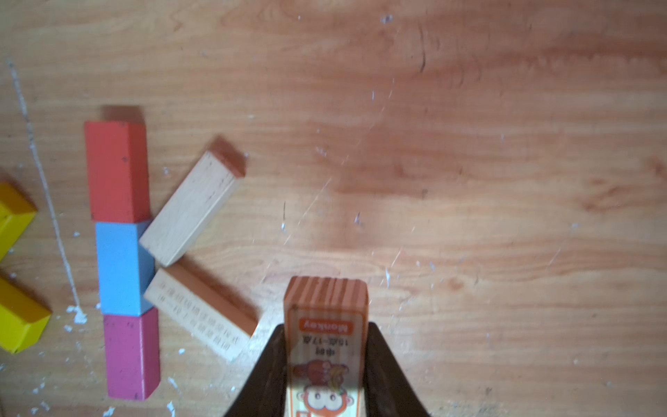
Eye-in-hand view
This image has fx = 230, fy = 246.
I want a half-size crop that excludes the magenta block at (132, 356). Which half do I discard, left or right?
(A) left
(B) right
A
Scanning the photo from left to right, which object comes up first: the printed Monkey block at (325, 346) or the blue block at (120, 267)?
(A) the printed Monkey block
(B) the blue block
B
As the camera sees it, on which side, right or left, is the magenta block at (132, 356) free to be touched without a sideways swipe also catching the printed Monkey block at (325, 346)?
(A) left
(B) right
A
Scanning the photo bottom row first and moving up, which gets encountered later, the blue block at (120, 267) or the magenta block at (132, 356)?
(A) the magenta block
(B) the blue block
B
